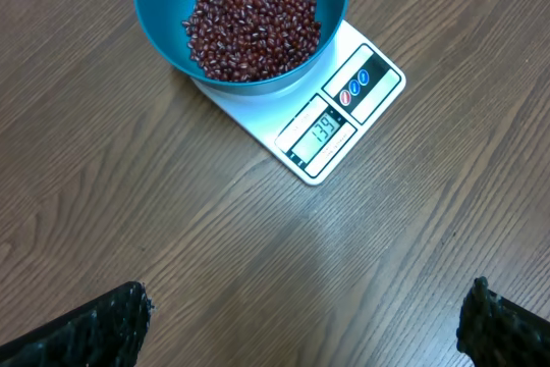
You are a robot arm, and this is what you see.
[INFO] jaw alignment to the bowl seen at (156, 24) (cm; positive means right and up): -12.4, 7.1
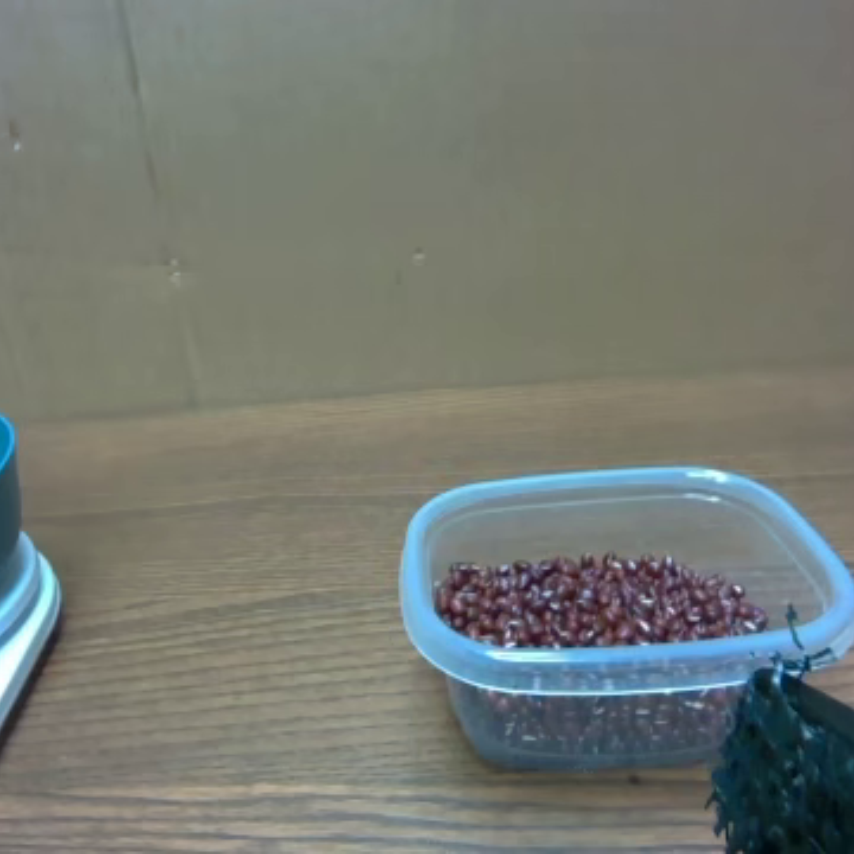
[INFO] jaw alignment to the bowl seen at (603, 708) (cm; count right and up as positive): 8.1, -12.7
